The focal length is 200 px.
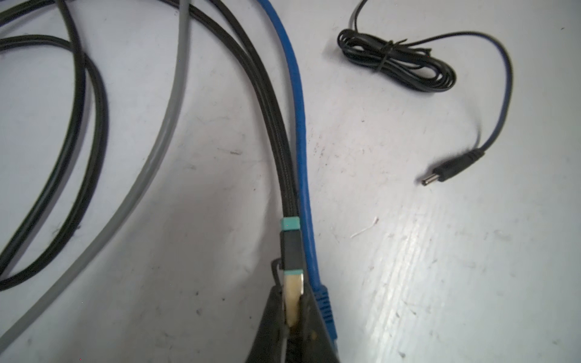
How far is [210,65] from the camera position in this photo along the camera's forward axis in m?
0.148

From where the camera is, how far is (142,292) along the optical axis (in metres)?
0.124

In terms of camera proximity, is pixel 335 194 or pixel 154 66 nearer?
pixel 335 194

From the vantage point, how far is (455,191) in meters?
0.114

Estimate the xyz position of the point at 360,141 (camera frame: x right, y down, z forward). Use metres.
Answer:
(0.044, -0.021, 0.125)

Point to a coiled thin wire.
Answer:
(395, 63)

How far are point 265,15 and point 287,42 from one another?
0.038 m

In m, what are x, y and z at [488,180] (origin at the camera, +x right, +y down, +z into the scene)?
(0.111, 0.002, 0.113)

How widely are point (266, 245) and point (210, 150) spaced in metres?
0.069

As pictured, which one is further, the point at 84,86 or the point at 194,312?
the point at 84,86

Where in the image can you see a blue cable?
(299, 132)

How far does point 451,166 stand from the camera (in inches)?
4.38

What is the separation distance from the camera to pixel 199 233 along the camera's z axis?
0.416 ft

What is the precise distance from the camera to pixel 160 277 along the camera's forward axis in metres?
0.125

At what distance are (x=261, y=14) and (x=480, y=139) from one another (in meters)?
0.164

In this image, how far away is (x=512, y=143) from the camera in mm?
115

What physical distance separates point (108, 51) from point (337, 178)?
0.202 metres

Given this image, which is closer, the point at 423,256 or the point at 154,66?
the point at 423,256

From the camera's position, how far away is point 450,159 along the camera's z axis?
11.7 centimetres

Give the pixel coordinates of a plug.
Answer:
(291, 248)
